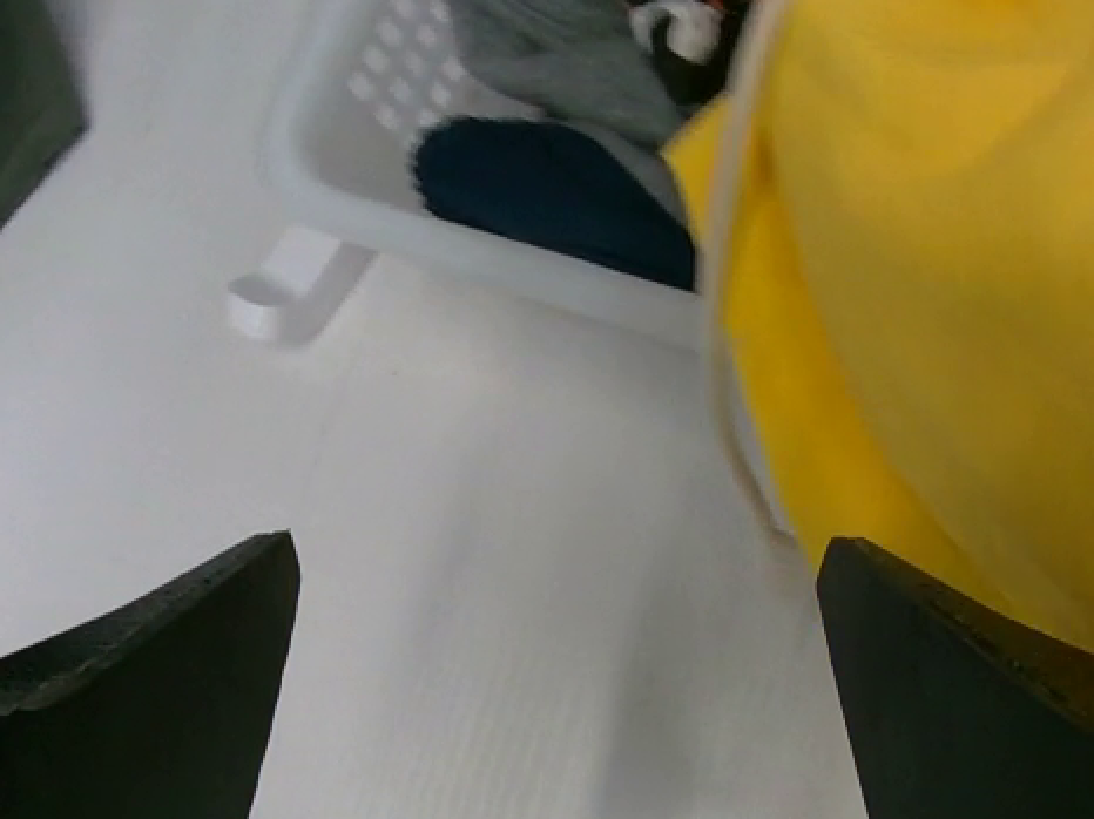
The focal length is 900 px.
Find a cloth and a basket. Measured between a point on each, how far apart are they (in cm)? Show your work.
Cloth: at (522, 179), depth: about 24.1 cm
Basket: at (374, 78), depth: about 29.3 cm
Gap in the image plane: about 7.1 cm
Depth gap = 29.3 - 24.1 = 5.2 cm
Straight-line distance = sqrt(gap in the image plane^2 + depth gap^2) = sqrt(7.1^2 + 5.2^2) = 8.8 cm
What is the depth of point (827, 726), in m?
0.269
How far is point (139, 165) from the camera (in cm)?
45.1
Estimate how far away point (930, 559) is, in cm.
15.8
